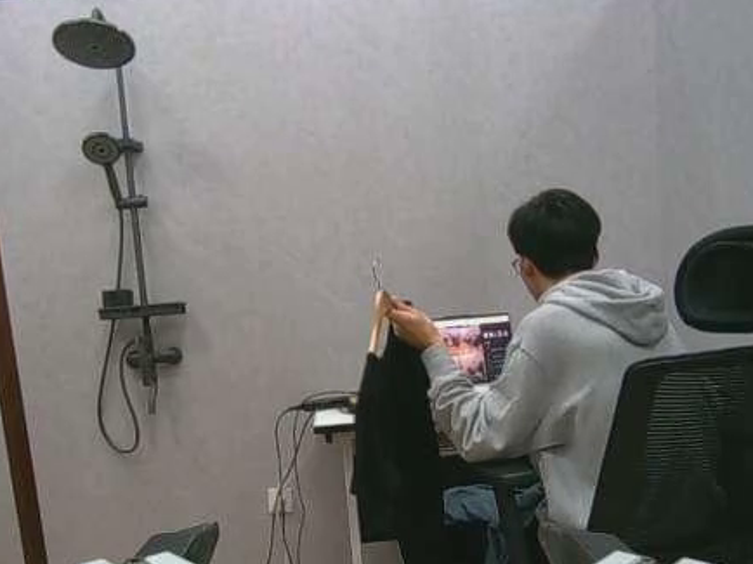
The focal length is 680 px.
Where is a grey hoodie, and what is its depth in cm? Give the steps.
Position in the image: (601, 321)
Edges: (495, 457), (598, 271)
Apparent size = √((598 - 495)² + (457 - 271)²) = 213 px
True size ≈ 43.5 cm
Distance from the camera = focal length × true size / apparent size = 680 × 43.5 / 213 = 138.9 cm
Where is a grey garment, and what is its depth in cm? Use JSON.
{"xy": [469, 504], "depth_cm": 168.3}
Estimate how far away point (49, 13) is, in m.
2.299
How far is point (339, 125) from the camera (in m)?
2.346
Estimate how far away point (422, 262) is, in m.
2.400
